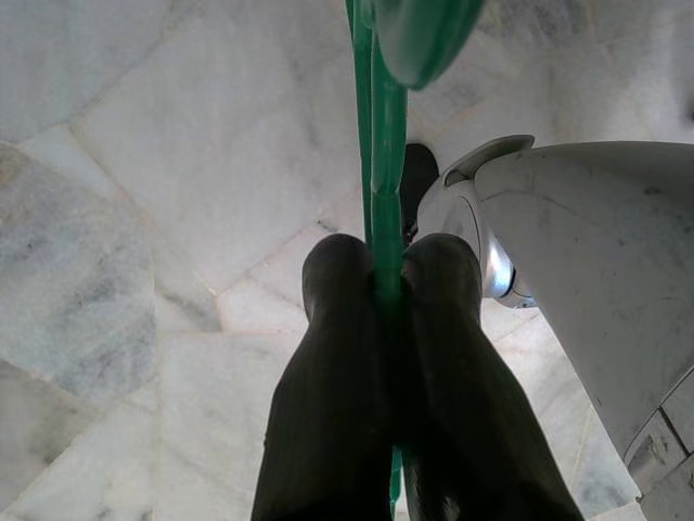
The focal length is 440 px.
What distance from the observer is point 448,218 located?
0.445 metres

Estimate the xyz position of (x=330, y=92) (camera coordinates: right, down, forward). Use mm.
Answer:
(-19, -214, 549)

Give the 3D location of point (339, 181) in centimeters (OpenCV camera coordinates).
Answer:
(-0.7, -10.6, 57.5)

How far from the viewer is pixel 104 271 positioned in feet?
2.074

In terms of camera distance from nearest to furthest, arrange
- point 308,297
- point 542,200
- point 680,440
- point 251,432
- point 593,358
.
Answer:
point 308,297 < point 680,440 < point 593,358 < point 542,200 < point 251,432

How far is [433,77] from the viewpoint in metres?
0.069

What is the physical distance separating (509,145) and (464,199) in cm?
5.8

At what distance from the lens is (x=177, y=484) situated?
0.722 metres

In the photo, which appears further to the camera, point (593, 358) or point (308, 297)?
point (593, 358)

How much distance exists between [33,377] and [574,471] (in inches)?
34.19

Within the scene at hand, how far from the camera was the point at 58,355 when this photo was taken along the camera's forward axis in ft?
2.184

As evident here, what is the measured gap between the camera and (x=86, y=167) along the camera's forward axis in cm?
58.1

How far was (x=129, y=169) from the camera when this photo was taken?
1.906ft

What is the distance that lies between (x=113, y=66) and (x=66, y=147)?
0.124 m

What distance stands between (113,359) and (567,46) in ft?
2.520

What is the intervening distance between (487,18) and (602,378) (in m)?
0.519

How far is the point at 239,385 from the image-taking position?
26.19 inches

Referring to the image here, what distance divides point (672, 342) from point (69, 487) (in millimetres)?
897

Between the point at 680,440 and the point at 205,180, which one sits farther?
the point at 205,180

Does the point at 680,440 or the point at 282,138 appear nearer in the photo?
the point at 680,440

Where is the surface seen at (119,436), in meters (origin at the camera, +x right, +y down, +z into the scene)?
(-0.365, 0.282, 0.699)

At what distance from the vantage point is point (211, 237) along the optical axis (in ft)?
1.986

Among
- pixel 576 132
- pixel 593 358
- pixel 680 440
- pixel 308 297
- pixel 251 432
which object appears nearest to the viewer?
pixel 308 297
